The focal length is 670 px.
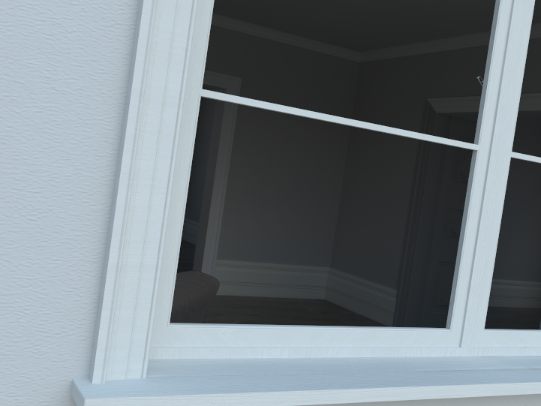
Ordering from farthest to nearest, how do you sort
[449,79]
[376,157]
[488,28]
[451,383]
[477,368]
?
[376,157]
[449,79]
[488,28]
[477,368]
[451,383]

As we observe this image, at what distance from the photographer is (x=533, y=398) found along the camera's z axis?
7.18ft

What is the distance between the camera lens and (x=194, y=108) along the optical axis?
167cm

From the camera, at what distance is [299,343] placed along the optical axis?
6.21 ft

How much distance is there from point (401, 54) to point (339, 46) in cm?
72

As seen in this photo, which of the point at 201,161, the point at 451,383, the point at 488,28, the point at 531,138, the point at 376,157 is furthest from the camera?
the point at 201,161

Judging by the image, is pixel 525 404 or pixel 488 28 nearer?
pixel 525 404

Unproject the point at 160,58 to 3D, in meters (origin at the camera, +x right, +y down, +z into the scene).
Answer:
(-0.24, -0.32, 1.46)

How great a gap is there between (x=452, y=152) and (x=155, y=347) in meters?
5.10

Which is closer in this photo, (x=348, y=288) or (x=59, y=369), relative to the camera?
(x=59, y=369)

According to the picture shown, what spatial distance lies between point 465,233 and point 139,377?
3.83 feet

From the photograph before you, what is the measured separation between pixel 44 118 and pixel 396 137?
220 inches

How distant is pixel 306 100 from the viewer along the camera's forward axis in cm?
707

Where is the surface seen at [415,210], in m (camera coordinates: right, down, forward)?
(1.36, 0.07, 6.28)

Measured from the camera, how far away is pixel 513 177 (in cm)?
867

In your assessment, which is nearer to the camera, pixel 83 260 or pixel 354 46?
pixel 83 260

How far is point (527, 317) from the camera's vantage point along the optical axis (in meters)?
8.22

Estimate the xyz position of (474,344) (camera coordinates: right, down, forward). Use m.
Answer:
(0.68, 0.47, 2.23)

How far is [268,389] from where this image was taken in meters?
1.57

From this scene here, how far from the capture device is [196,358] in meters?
1.74

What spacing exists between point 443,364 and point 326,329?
41cm

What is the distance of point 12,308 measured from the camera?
1375mm

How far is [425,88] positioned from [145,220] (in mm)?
5319
